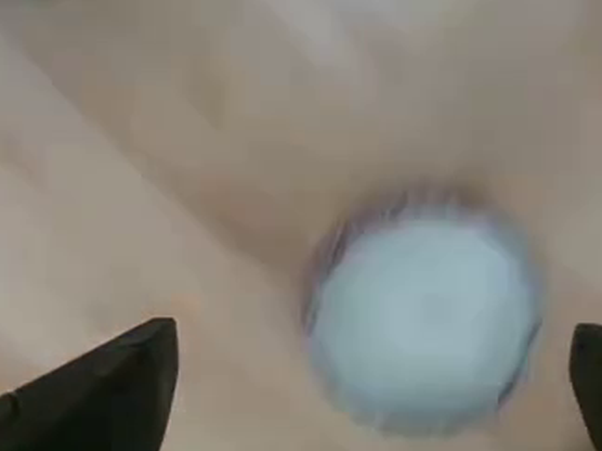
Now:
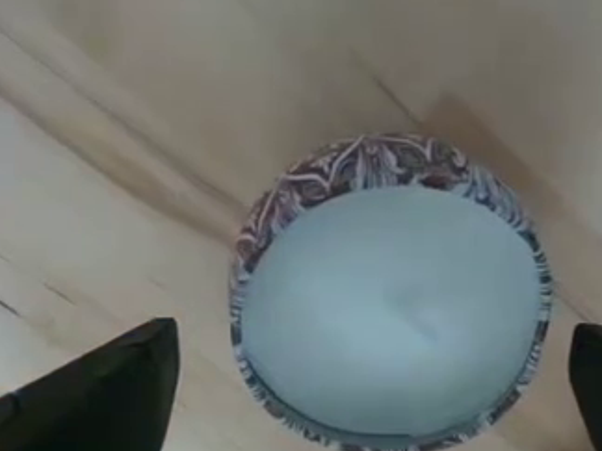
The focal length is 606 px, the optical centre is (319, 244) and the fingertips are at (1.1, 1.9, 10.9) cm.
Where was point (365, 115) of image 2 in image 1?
[404, 177]
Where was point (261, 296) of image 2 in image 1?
[329, 303]
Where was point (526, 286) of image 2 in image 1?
[519, 295]
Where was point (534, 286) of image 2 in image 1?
[525, 295]
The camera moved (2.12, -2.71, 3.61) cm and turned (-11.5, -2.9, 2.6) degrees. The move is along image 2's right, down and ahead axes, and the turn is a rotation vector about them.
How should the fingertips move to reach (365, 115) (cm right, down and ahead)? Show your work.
Match in image 1: (404, 177)
Lens distortion: small
With the camera's turn undone = (404, 177) rotated by (11.5, 2.9, -2.6) degrees = (434, 43)
Disparity in y = 43 - 115 = -72 px
Pixels from centre = 43 - 244 = -201 px
Depth = (focal length · move down - pixels from centre · move ahead) / disparity = (606 · (-2.71) - (-201) · 3.61) / (-72) = (-1642.26 - (-725.61)) / (-72) = -916.65 / (-72) = 12.7 cm
Right of the camera = (x - centre x) · depth / focal length = (365 - 319) · 12.7 / 606 = 1.0 cm
Down from the camera = (y - centre y) · depth / focal length = (115 - 244) · 12.7 / 606 = -2.7 cm
From the fingertips = (right, down, depth) - fingertips = (1.0, -2.7, 12.7) - (1.1, 1.9, 10.9) = (-0.1, -4.6, 1.8) cm
Would closing now pinch that exact spot? no
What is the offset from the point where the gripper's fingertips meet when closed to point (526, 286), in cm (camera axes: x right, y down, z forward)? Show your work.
Match in image 1: (519, 295)
Lens distortion: small
With the camera's turn undone = (519, 295) rotated by (11.5, 2.9, -2.6) degrees = (554, 163)
Disparity in y = 163 - 286 = -123 px
Pixels from centre = 163 - 244 = -81 px
Depth = (focal length · move down - pixels from centre · move ahead) / disparity = (606 · (-2.71) - (-81) · 3.61) / (-123) = (-1642.26 - (-292.41)) / (-123) = -1349.85 / (-123) = 11.0 cm
Right of the camera = (x - centre x) · depth / focal length = (526 - 319) · 11.0 / 606 = 3.8 cm
Down from the camera = (y - centre y) · depth / focal length = (286 - 244) · 11.0 / 606 = 0.8 cm
From the fingertips = (right, down, depth) - fingertips = (3.8, 0.8, 11.0) - (1.1, 1.9, 10.9) = (2.7, -1.1, 0.1) cm
Would closing now pinch that exact spot? maybe
